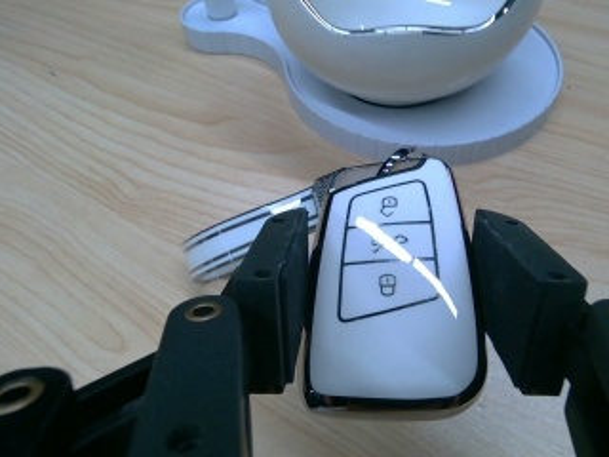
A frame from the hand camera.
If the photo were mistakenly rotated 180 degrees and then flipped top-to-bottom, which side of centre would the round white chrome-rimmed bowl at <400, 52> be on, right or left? left
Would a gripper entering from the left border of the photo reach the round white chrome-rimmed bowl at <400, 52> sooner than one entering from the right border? no
